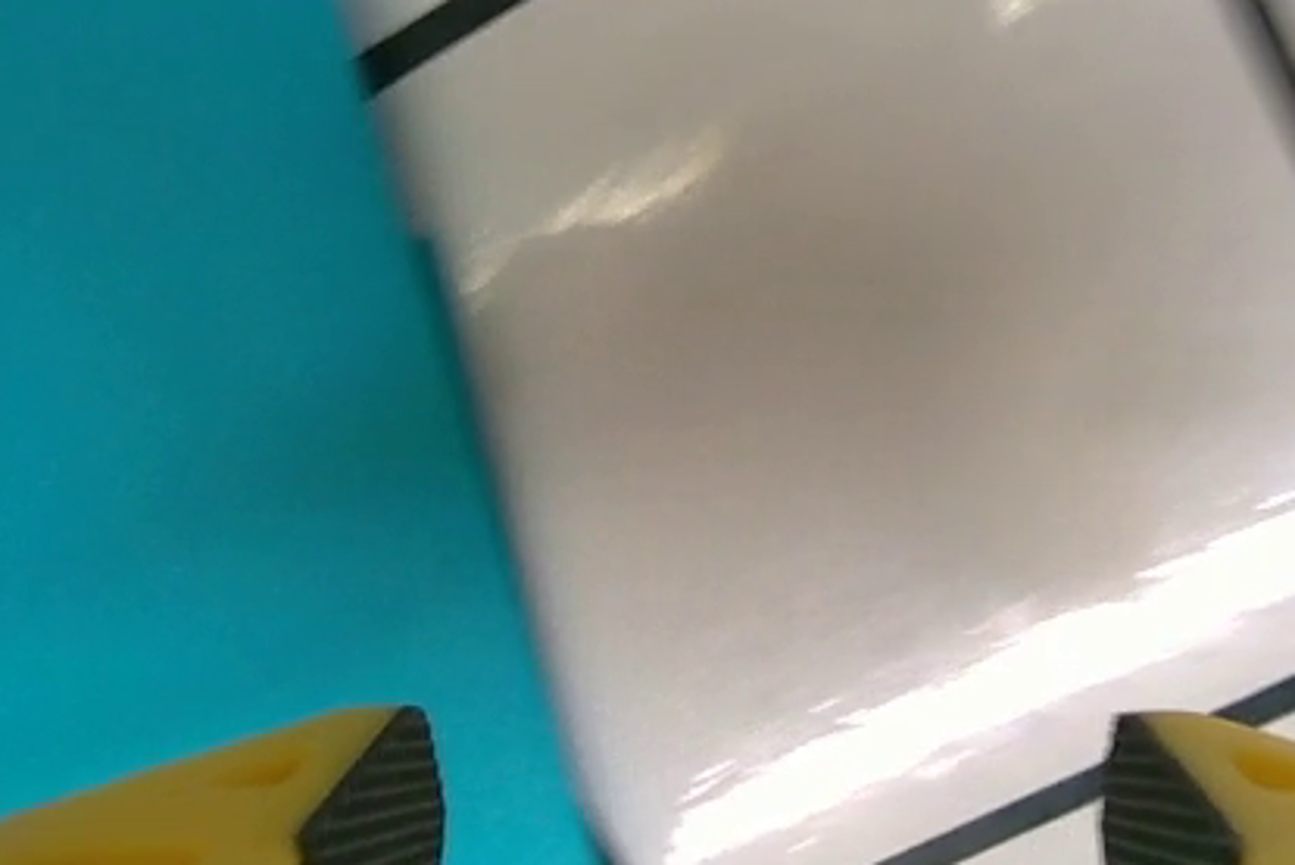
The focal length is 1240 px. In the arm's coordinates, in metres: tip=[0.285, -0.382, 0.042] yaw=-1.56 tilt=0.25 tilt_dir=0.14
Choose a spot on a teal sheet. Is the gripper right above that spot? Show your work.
Teal sheet: at (123, 479)
Where the gripper would land: (779, 577)
Gap right in the image ≈ -0.070 m
Gap up in the image ≈ 0.009 m
Image right, in the arm's axes = (cos(yaw), sin(yaw)) = (cos(-1.56), sin(-1.56)) = (0.011, -1.000)
Image up, in the arm's axes = (-sin(yaw), cos(yaw)) = (1.000, 0.011)
Move = gap right × image right + gap up × image up = -0.070 × (0.011, -1.000) + 0.009 × (1.000, 0.011) = (0.008, 0.070) m
Goal = tip + move = (0.285, -0.382) + (0.008, 0.070) = (0.293, -0.312) m
Distance to move = √(0.008² + 0.070²) = 0.070 m
Lined up (within 0.02 m)? 0.070 ≥ 0.02, so no
